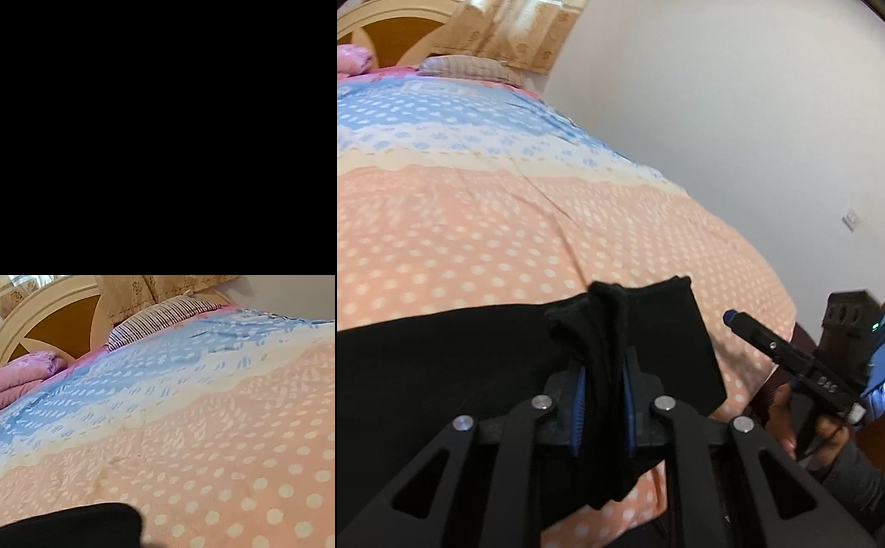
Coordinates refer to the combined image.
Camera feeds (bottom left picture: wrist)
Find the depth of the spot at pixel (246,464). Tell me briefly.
It's 205 millimetres away.
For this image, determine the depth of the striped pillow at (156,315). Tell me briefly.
That's 1577 millimetres.
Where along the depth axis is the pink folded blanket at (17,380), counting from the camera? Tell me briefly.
The pink folded blanket at (17,380) sits about 1510 millimetres away.
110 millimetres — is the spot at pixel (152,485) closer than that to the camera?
No.
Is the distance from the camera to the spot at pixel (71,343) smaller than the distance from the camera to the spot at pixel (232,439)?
No.
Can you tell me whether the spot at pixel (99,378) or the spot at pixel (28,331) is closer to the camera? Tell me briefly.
Pretty sure it's the spot at pixel (99,378).
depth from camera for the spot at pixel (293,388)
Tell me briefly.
The spot at pixel (293,388) sits about 295 millimetres away.
